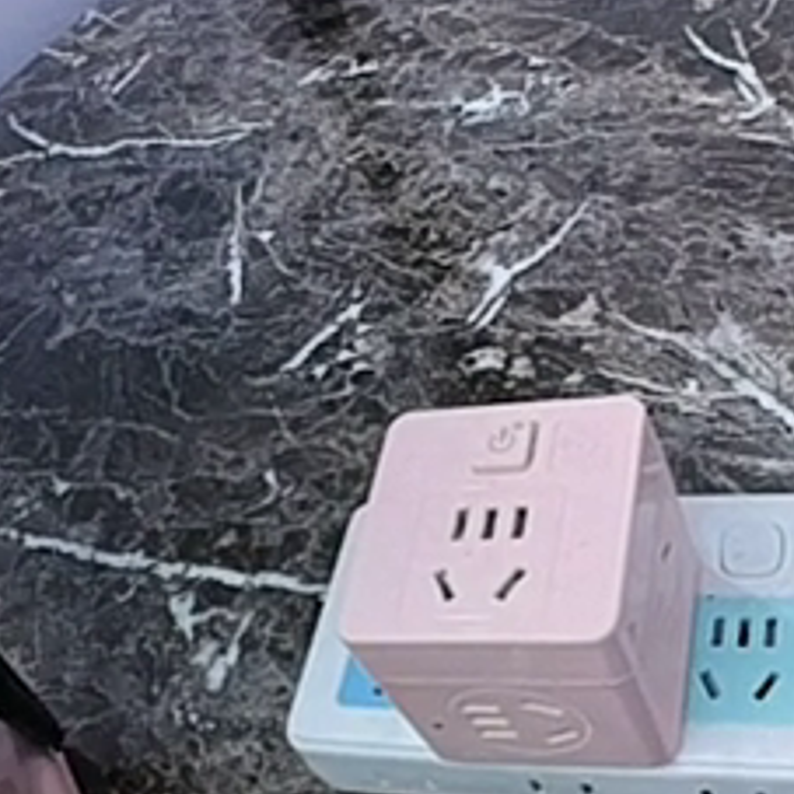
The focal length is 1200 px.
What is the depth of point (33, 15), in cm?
77.0
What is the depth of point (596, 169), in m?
0.440
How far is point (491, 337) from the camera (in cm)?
40.5
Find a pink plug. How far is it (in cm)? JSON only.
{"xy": [526, 571], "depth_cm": 23.1}
